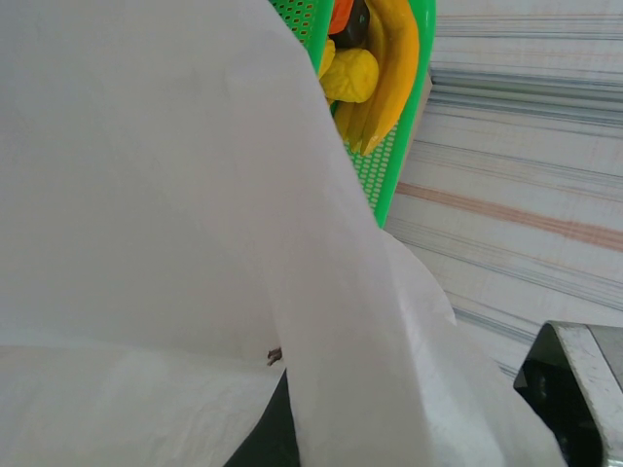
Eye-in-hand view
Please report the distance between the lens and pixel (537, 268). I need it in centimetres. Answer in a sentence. It's roughly 74.0 cm from the lens.
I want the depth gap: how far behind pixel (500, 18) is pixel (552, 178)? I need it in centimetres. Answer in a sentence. My estimate is 11.4 cm.
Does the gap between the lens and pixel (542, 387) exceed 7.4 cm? yes
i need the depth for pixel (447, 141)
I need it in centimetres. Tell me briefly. 86.2 cm.
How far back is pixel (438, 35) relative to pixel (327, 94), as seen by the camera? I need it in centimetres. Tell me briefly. 27.7 cm more distance.
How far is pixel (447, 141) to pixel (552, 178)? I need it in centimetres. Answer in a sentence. I get 22.6 cm.
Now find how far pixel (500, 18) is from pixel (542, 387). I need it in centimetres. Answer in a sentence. It comes to 72.0 cm.
